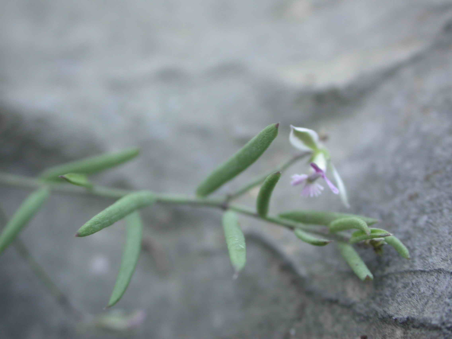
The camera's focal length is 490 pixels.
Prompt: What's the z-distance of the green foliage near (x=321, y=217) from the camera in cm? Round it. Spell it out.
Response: six centimetres

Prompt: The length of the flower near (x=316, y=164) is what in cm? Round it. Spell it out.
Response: one centimetre

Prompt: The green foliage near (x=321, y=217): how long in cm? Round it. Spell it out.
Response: one centimetre

